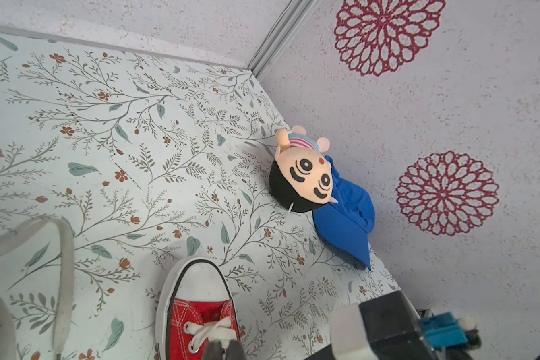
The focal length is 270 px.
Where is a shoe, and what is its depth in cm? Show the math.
Location: (196, 312)
Opposite edges: (158, 350), (238, 335)
Size in the image = √((238 - 158)² + (350 - 335)²) = 81 px
Physical size ≈ 8.1 cm
Distance = focal length × physical size / size in the image = 270 × 8.1 / 81 = 27.0 cm
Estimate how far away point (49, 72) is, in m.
0.358
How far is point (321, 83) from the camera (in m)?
0.701
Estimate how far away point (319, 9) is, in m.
0.659
